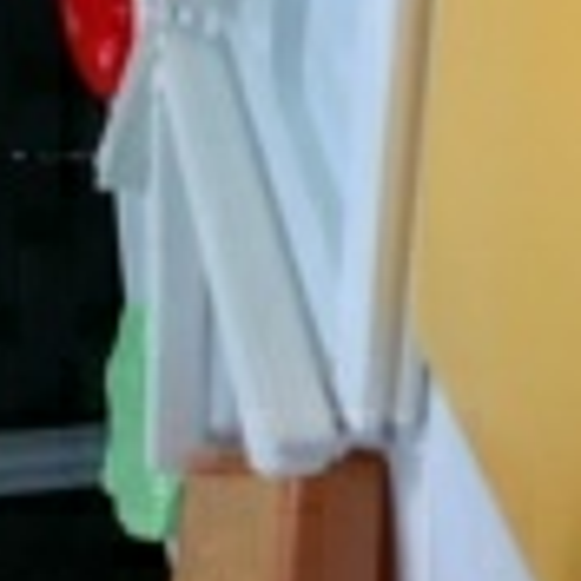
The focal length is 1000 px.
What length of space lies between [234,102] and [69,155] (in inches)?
20.59

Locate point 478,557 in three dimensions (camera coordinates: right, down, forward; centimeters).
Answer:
(2.0, 2.9, 10.6)

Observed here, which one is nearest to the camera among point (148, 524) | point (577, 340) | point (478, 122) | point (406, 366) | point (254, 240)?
point (577, 340)

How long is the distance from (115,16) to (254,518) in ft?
0.560

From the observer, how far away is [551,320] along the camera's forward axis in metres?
0.070

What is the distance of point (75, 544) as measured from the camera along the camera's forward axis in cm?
77.7

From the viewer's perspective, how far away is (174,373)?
0.644ft

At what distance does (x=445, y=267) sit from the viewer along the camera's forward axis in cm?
9.8

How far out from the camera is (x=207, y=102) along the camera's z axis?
161 millimetres

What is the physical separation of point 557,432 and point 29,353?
0.681m

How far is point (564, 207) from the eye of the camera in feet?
0.222

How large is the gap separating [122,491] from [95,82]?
0.379ft

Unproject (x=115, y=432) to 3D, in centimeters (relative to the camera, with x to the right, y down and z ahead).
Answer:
(-4.9, 4.0, 28.2)

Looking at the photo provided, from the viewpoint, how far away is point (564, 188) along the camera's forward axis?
6.8 centimetres

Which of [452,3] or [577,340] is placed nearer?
[577,340]

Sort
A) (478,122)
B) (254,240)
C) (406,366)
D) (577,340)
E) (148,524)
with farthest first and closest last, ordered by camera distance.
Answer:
(148,524), (254,240), (406,366), (478,122), (577,340)

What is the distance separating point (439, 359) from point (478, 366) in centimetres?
1.3

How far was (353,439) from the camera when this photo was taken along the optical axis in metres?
0.130

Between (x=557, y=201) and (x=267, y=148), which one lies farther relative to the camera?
(x=267, y=148)

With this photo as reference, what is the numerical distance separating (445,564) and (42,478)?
46.9 cm

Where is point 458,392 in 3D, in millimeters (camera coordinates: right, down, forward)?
(16, 10, 94)

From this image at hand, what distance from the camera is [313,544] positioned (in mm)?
127

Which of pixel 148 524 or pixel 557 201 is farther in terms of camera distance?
pixel 148 524
